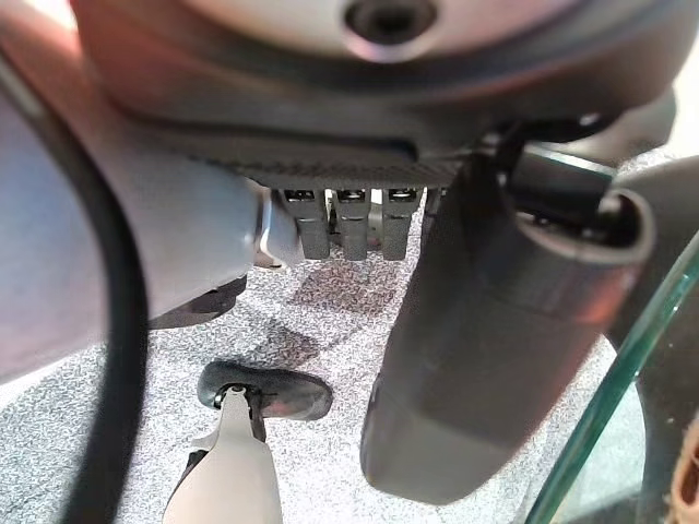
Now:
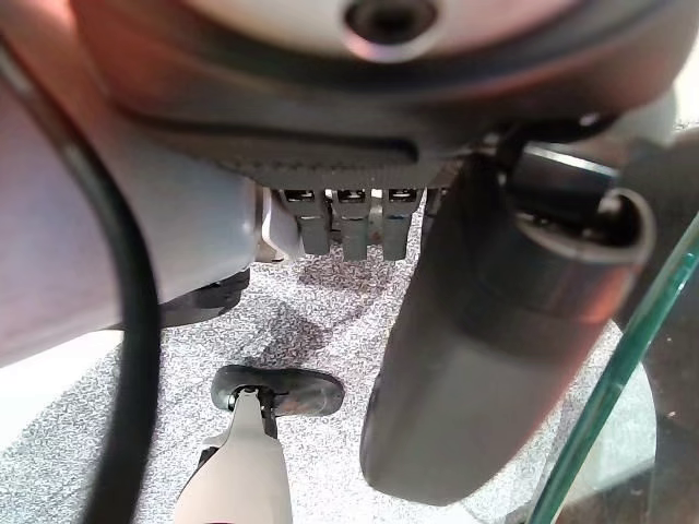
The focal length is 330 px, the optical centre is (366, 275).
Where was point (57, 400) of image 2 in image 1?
[36, 385]
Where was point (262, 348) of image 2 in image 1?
[253, 347]
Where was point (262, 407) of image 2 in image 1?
[249, 407]
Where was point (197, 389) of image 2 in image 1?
[182, 384]
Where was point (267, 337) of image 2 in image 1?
[259, 336]
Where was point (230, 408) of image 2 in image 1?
[216, 406]
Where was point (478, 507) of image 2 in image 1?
out of view
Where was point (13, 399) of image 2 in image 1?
out of view
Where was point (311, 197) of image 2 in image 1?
on the gripper
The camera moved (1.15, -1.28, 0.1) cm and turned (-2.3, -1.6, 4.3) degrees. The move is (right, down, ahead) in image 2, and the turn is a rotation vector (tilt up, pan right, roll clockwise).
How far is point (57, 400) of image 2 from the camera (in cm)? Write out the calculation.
In image 1: (36, 385)
Lens distortion: small
Without the rotation = (36, 385) rotated by (2.3, 1.6, -4.3) degrees = (66, 391)
Parallax in x = 66 − 57 = 9 px, too small to triangulate
Depth by eye ≈ 52.5 cm
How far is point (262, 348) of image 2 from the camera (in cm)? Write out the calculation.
In image 1: (253, 347)
Lens distortion: small
Without the rotation = (253, 347) rotated by (2.3, 1.6, -4.3) degrees = (269, 340)
Parallax in y = 340 − 348 = -8 px, too small to triangulate
Depth by eye ≈ 53.3 cm
